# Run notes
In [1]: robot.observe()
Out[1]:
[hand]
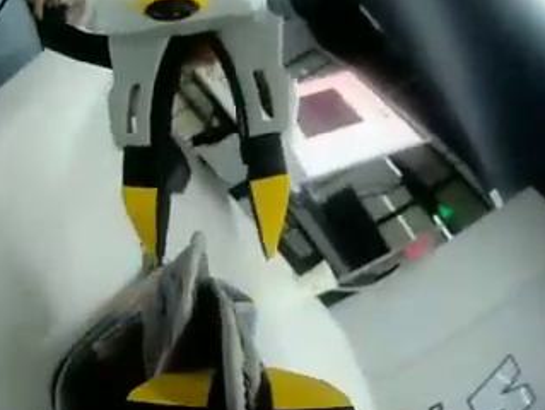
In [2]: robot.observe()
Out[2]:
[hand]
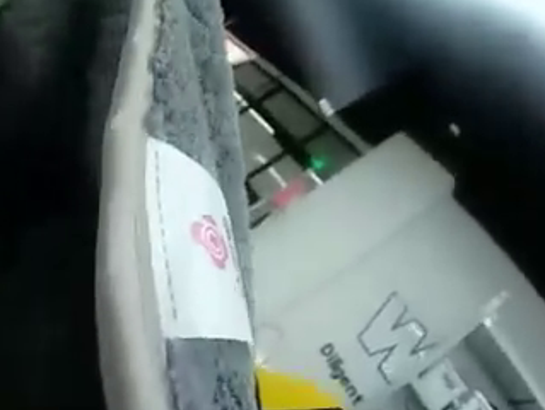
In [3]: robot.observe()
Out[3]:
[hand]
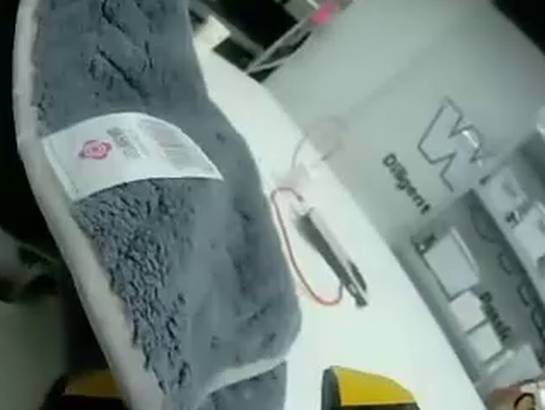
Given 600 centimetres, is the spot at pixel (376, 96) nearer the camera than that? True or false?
True.
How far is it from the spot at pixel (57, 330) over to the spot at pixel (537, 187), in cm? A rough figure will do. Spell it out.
Two hundred seventy-seven centimetres.
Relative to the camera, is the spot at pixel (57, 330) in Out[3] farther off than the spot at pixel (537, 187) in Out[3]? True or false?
False.
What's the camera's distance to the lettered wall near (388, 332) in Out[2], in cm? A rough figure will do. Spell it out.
Two hundred fifty-three centimetres.
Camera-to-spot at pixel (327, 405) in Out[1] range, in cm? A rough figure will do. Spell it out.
Eight centimetres.
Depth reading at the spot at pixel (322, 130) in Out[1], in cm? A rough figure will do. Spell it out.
Sixty-four centimetres.
